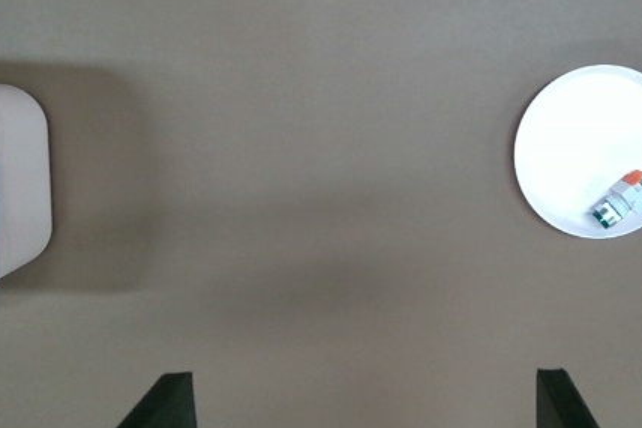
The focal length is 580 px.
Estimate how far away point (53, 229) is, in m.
0.651
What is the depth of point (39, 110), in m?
0.623
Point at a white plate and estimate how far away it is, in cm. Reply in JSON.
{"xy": [605, 122], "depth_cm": 62.2}
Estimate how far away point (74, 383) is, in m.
0.675
